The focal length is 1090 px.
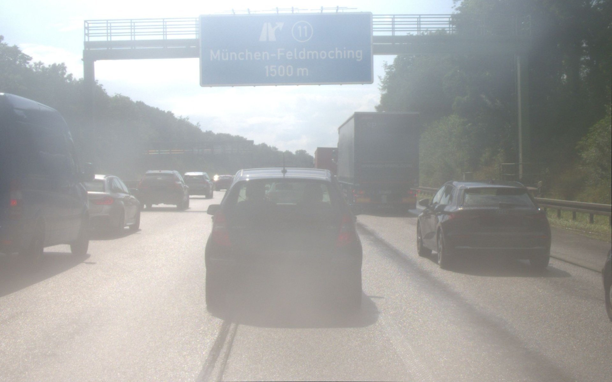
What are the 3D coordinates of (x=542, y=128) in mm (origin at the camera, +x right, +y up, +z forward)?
(13306, 3238, 61035)

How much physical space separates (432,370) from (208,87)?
1680 inches

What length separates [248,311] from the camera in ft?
38.7

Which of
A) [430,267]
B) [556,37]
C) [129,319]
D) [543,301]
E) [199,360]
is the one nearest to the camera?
[199,360]

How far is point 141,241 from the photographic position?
23703mm

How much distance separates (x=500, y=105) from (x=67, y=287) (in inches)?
2536

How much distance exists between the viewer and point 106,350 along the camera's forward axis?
9295mm

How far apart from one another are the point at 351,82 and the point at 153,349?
137 ft

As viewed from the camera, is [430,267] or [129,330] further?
[430,267]

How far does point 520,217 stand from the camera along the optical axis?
16.8m

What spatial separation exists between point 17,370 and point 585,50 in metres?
53.2

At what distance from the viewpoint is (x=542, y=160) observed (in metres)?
56.7

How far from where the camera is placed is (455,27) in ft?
165

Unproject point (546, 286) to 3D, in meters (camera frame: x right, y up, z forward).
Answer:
(3.27, -1.33, 14.72)

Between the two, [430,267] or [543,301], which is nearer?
[543,301]

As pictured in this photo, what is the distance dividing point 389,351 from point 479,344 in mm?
850

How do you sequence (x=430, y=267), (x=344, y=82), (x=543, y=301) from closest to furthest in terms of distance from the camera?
(x=543, y=301) → (x=430, y=267) → (x=344, y=82)

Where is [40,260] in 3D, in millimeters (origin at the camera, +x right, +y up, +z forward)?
(-3671, -1021, 15207)

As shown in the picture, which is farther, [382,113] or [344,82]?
[344,82]

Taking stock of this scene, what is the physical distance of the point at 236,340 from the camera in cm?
994

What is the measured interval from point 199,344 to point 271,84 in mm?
41189

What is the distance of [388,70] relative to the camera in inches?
1984

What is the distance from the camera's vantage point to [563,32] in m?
58.1
